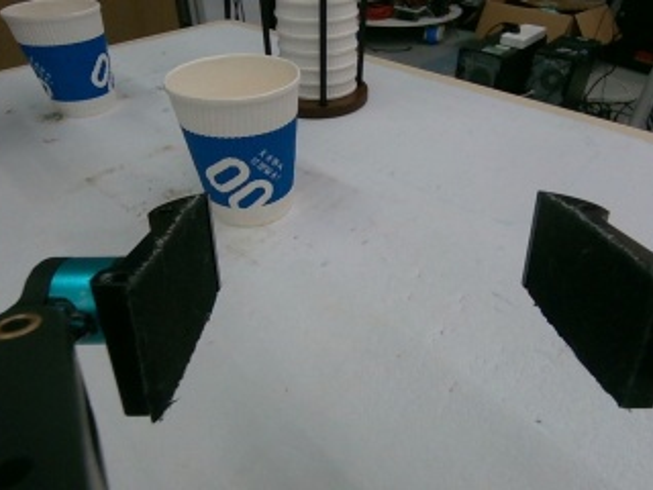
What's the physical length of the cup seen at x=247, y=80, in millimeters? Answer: 108
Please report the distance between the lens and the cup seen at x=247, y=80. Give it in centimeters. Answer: 28.8
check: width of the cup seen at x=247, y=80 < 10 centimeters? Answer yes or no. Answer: yes
